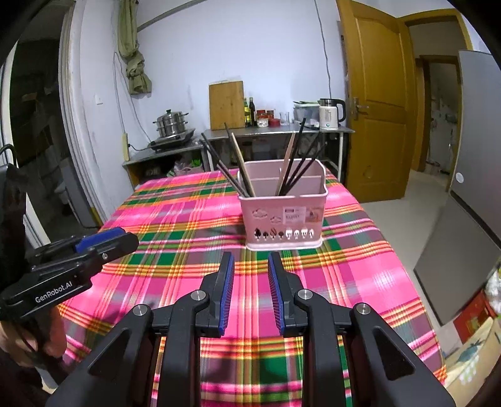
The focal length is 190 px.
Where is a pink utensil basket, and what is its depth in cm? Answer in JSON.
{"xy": [287, 222], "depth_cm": 32.5}
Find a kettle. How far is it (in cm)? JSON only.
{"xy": [329, 113], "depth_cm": 117.2}
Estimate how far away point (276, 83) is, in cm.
144.7
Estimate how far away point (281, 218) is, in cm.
32.2
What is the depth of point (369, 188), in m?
1.581
